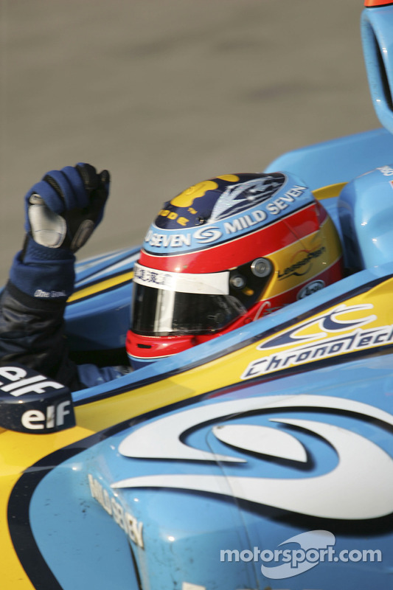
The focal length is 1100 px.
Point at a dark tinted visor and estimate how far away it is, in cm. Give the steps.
Pixel: (180, 311)
Edge pixels: (131, 311), (243, 313)
Size in the image = √((243 − 131)² + (313 − 311)²) = 112 px
True size ≈ 15.1 cm
Depth = focal length × true size / size in the image = 1100 × 15.1 / 112 = 148.3 cm
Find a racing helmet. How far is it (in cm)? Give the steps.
Pixel: (228, 260)
Edge pixels: (127, 332), (319, 203)
Size in the image = √((319 − 127)² + (332 − 203)²) = 231 px
True size ≈ 31.4 cm
Depth = focal length × true size / size in the image = 1100 × 31.4 / 231 = 149.5 cm
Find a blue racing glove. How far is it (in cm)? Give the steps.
Pixel: (58, 229)
Edge pixels: (32, 296), (85, 164)
Size in the image = √((85 − 32)² + (296 − 164)²) = 142 px
True size ≈ 20.3 cm
Depth = focal length × true size / size in the image = 1100 × 20.3 / 142 = 157.3 cm
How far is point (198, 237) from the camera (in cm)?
148.2
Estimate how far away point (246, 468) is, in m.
1.241
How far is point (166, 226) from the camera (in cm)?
151.6
